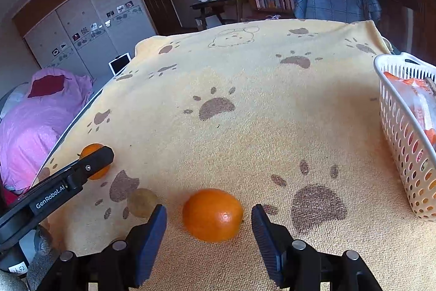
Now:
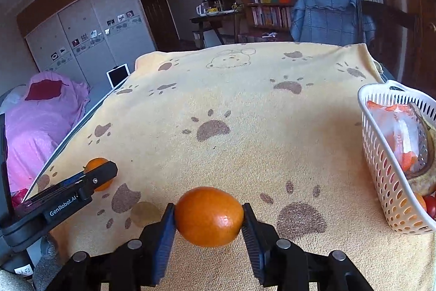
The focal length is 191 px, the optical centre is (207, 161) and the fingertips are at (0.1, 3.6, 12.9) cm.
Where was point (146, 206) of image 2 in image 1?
[145, 194]
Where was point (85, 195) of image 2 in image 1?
[75, 183]
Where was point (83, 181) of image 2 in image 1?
[72, 168]
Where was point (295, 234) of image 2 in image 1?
[313, 221]
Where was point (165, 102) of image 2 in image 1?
[165, 84]
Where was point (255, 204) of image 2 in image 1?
[266, 187]
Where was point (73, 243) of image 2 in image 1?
[71, 236]
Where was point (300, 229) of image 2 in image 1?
[318, 215]
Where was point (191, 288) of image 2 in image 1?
[194, 286]
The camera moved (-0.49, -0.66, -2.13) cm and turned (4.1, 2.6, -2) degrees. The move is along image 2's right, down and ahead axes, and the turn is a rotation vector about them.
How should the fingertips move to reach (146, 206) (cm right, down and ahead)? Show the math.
Match in image 1: (145, 194)
Lens distortion: small
Corrected for the turn = (145, 194) rotated by (-4.1, -2.6, 2) degrees = (133, 207)
Shift in x = 133 − 146 = -13 px
Pixels from centre = 133 − 207 = -74 px
Depth = (focal length × move right − pixels from centre × move ahead) / shift = (191 × (-0.49) − (-74) × (-2.13)) / (-13) = (-93.59 − 157.62) / (-13) = -251.21 / (-13) = 19.3 cm
Right of the camera ≈ -6.5 cm
Down from the camera ≈ 4.9 cm
Offset = (right, down, depth) − fingertips = (-6.5, 4.9, 19.3) − (0.1, 3.6, 12.9) = (-6.6, 1.3, 6.4) cm
Would the fingertips close on that exact spot? no
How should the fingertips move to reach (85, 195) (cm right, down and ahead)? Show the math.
Match in image 1: (75, 183)
Lens distortion: too large to triangulate
Estimated depth ≈ 12.5 cm
Right of the camera ≈ -9.5 cm
Down from the camera ≈ 2.7 cm
Offset = (right, down, depth) − fingertips = (-9.5, 2.7, 12.5) − (0.1, 3.6, 12.9) = (-9.6, -0.9, -0.4) cm
Would the fingertips close on that exact spot? no
